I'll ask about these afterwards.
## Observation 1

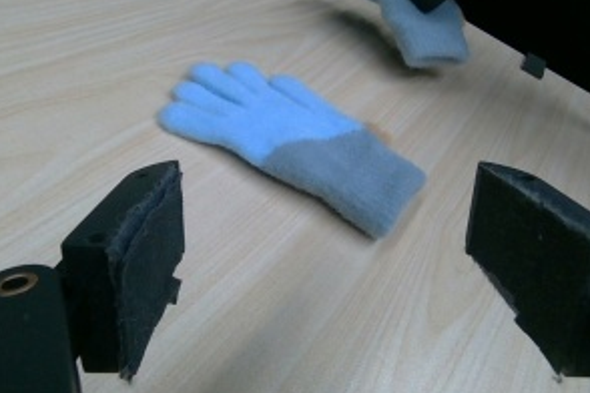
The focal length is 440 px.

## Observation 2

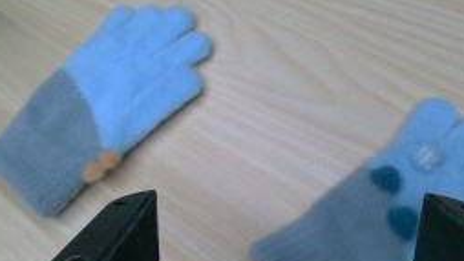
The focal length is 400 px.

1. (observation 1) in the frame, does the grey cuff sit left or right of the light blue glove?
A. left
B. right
B
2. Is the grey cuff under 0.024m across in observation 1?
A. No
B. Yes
A
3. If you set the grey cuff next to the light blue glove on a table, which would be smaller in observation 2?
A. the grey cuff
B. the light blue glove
A
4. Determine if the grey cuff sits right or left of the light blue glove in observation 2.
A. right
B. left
B
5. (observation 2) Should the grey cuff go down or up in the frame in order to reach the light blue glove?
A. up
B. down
A
